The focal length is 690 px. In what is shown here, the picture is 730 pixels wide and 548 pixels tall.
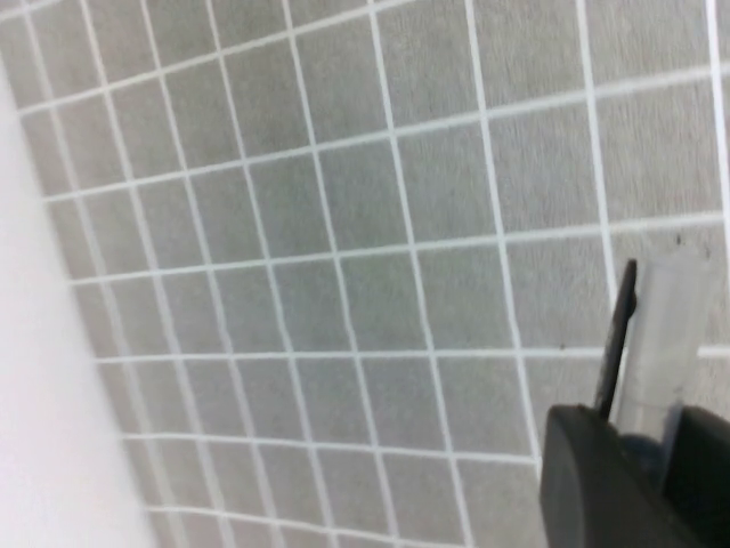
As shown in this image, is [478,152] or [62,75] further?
[62,75]

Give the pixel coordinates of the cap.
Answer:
(671,332)

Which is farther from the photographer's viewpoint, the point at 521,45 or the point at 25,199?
the point at 25,199

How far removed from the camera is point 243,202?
1.275 ft

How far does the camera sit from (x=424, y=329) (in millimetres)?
349

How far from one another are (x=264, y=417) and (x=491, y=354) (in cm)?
15.9

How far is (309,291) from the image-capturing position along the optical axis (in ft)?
1.25

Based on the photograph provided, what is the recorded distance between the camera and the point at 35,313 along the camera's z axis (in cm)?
46.7

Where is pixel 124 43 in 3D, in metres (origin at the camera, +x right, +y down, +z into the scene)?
(-0.137, -0.140, 0.403)

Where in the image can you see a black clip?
(622, 325)

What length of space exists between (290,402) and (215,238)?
0.11 meters

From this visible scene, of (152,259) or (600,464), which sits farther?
(152,259)

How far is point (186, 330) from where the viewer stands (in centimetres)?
43.9

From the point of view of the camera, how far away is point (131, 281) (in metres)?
0.45

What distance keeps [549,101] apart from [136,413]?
1.146ft

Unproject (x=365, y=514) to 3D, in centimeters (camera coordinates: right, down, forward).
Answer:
(0.3, 13.4, 40.3)

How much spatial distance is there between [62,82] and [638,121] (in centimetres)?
34.4

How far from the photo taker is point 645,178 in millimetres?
283

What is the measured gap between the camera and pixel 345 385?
1.268 ft
